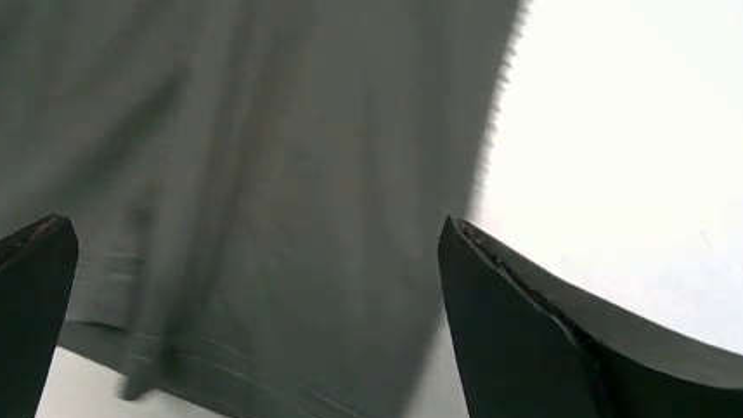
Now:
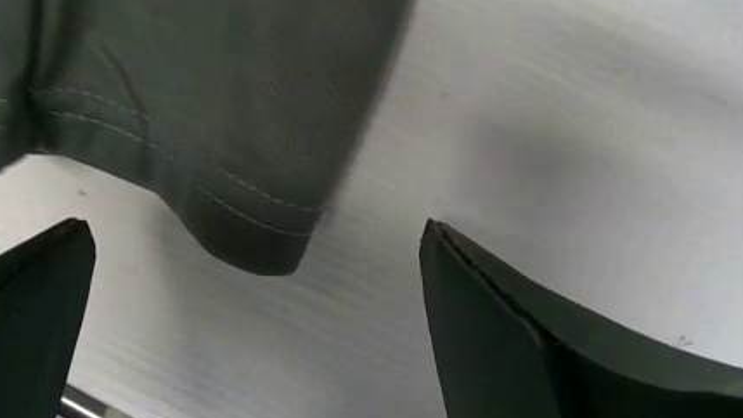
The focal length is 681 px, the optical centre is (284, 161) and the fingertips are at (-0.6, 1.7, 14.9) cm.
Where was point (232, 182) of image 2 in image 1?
[318, 399]
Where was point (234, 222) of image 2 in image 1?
out of view
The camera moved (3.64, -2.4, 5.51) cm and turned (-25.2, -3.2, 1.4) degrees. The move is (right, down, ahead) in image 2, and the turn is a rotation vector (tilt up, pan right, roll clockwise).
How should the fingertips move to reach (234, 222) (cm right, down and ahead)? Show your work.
In image 1: out of view, so can't triangulate
Depth ≈ 15.2 cm
Right of the camera = (x - centre x) × depth / focal length = (234 - 284) × 15.2 / 681 = -1.1 cm
Down from the camera = (y - centre y) × depth / focal length = (222 - 161) × 15.2 / 681 = 1.4 cm
From the fingertips = (right, down, depth) - fingertips = (-1.1, 1.4, 15.2) - (-0.6, 1.7, 14.9) = (-0.5, -0.3, 0.3) cm
Between the fingers? yes
